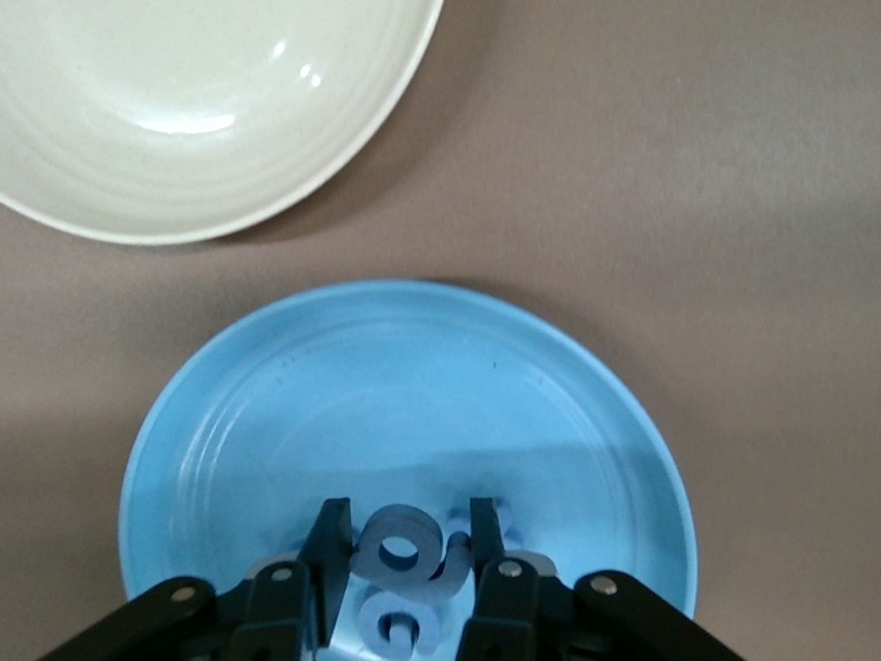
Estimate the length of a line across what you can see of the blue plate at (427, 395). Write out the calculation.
True size ~ 17.3 cm
Edge pixels: (139, 434), (668, 452)
Apparent size = sqrt((668 - 139)**2 + (452 - 434)**2) = 529 px
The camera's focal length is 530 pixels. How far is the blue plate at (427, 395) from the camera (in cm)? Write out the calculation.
Depth = focal length * true size / apparent size = 530 * 17.3 / 529 = 17.3 cm
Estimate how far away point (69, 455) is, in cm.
21.6
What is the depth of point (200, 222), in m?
0.171
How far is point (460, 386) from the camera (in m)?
0.188
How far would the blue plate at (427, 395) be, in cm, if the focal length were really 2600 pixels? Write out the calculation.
Depth = focal length * true size / apparent size = 2600 * 17.3 / 529 = 85.0 cm
